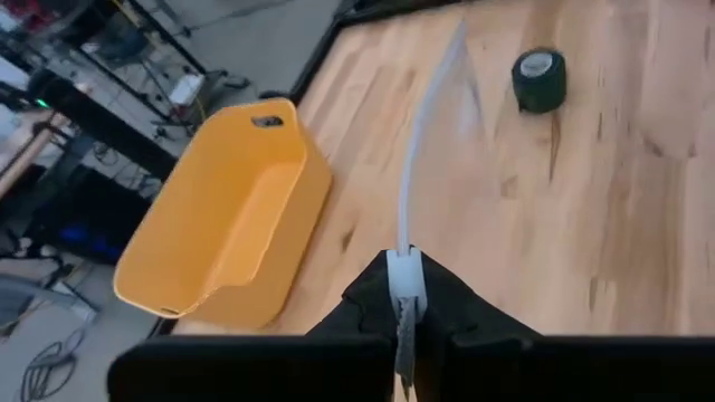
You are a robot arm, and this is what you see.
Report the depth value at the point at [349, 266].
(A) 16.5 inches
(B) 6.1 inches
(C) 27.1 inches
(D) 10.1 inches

(A)

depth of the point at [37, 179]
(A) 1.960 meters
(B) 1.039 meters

(A)

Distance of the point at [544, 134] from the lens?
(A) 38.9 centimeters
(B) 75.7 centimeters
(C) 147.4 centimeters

(A)

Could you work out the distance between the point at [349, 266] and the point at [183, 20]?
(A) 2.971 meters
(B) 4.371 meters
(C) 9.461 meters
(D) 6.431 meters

(B)

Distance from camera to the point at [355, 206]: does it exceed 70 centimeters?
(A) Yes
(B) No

(B)

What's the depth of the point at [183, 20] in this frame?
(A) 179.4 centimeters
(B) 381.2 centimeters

(B)

